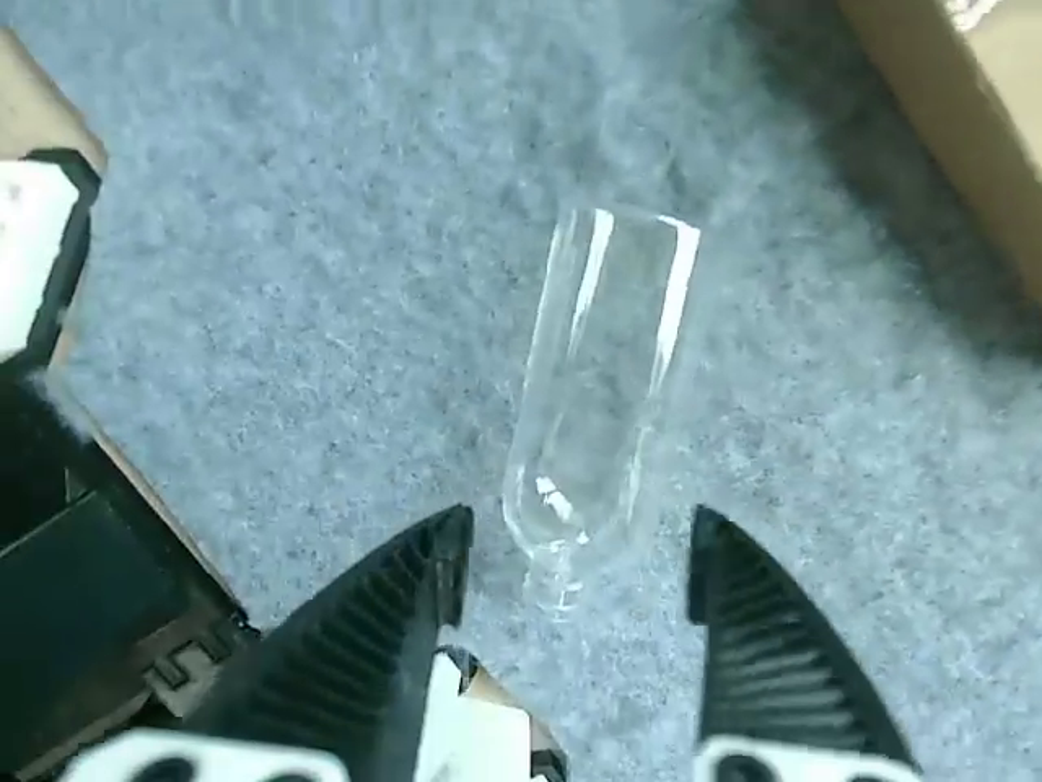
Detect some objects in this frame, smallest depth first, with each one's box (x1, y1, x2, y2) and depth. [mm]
- cardboard box: [838, 0, 1042, 300], 153 mm
- cardboard box: [0, 28, 256, 780], 206 mm
- clear glass bottle: [503, 209, 700, 619], 210 mm
- cardboard box: [440, 647, 568, 782], 238 mm

